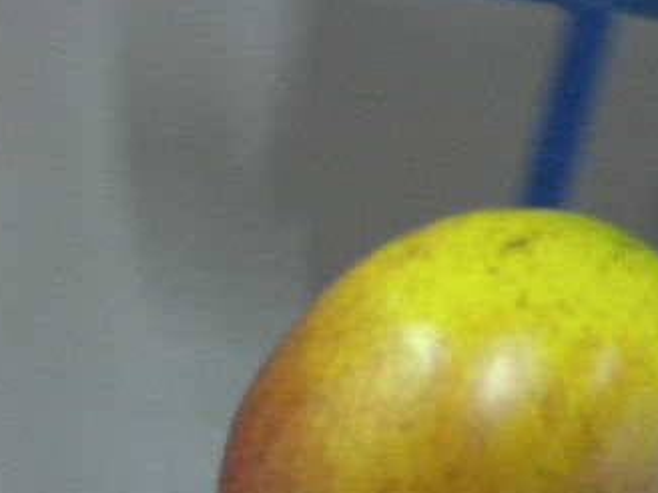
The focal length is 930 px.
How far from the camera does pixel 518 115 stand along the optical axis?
19.6 centimetres

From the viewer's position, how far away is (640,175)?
0.651 ft

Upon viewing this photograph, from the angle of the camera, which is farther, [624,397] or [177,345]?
[177,345]

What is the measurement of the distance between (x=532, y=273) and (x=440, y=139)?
3.27 inches

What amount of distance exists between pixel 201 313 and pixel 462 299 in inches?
4.24

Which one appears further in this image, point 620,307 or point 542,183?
point 542,183

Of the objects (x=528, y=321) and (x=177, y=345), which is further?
(x=177, y=345)

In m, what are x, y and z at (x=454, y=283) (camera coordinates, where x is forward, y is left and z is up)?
(0.119, -0.016, -0.005)

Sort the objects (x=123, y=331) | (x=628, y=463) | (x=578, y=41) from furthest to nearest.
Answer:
(x=123, y=331) → (x=578, y=41) → (x=628, y=463)

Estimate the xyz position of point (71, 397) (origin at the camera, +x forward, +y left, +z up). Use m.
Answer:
(0.223, 0.062, -0.037)

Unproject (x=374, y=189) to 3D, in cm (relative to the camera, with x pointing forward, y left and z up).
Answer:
(20.2, -1.0, 1.2)

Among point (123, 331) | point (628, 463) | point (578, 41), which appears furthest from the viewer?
point (123, 331)

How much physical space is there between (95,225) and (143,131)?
25 mm

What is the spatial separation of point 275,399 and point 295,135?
9.1cm

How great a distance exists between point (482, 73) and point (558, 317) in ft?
0.295

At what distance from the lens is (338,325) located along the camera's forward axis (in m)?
0.122

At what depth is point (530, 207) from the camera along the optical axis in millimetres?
202

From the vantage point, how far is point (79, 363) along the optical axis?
22.0cm

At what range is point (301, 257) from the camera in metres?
0.209

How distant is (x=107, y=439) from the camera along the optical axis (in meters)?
0.226

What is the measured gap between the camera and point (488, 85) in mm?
195

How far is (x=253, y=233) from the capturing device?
20.8 centimetres

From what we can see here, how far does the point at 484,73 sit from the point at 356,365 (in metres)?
0.097
